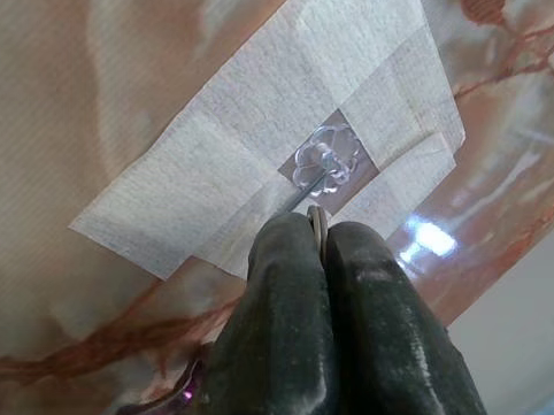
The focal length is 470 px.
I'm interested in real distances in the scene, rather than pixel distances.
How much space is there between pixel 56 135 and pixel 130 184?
0.021 meters

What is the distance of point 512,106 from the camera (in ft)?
0.609

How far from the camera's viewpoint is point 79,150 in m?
0.100

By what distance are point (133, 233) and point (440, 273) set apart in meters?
0.173

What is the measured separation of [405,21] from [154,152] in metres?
0.076

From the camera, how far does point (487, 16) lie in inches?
5.79

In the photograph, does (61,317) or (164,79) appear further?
(61,317)

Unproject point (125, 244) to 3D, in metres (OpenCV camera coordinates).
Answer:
(-0.040, 0.010, 0.120)

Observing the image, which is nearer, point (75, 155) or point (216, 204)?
point (75, 155)

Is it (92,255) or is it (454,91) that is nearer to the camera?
(92,255)

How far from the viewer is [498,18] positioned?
0.495ft

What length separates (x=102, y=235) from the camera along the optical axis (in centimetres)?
11.5

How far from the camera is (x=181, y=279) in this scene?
0.457 feet

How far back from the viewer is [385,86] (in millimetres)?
137

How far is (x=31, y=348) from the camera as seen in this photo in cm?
12.5

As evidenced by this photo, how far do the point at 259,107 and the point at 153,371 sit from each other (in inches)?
3.98

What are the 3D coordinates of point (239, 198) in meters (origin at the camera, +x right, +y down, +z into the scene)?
(-0.011, -0.003, 0.131)
